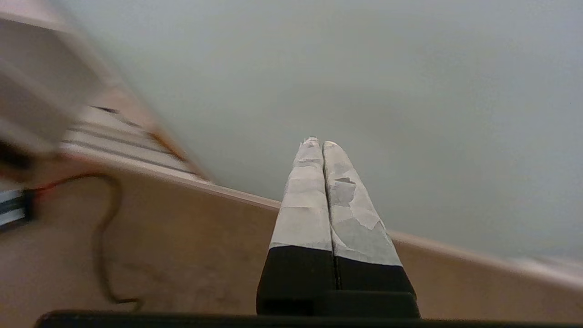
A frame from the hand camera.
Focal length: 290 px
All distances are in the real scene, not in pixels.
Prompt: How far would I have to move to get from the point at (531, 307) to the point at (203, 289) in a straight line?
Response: 92.6 centimetres

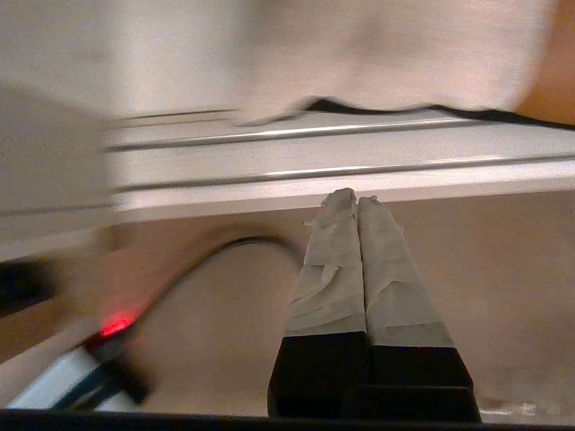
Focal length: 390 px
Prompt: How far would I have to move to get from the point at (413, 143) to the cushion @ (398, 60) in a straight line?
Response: 13.3 centimetres

